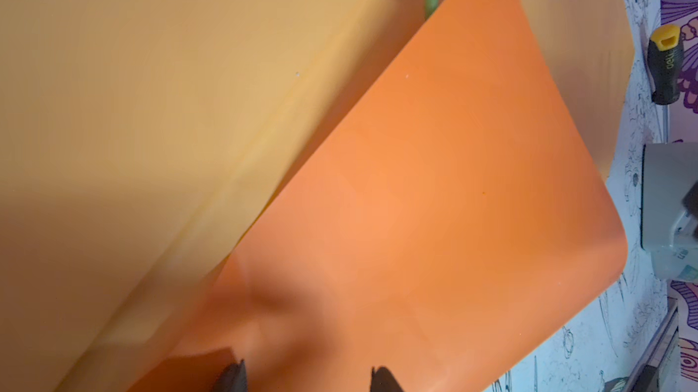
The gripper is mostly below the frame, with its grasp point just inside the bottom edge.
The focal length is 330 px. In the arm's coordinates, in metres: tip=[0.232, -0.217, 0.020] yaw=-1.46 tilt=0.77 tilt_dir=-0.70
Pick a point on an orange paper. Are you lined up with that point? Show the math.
Orange paper: at (438, 239)
Going straight down, the gripper lands at: (284, 375)
Error right in the picture: about 0.059 m
Error up in the picture: about 0.037 m
Picture right, in the arm's axes = (cos(yaw), sin(yaw)) = (cos(-1.46), sin(-1.46)) = (0.111, -0.994)
Picture up, in the arm's axes = (-sin(yaw), cos(yaw)) = (0.994, 0.111)
Move = error right * picture right + error up * picture up = 0.059 * (0.111, -0.994) + 0.037 * (0.994, 0.111) = (0.043, -0.055) m
Target = tip + move = (0.232, -0.217) + (0.043, -0.055) = (0.275, -0.272) m
Distance to move = sqrt(0.043^2 + (-0.055)^2) = 0.070 m
Lined up (within 0.02 m)? 0.070 >= 0.02, so no
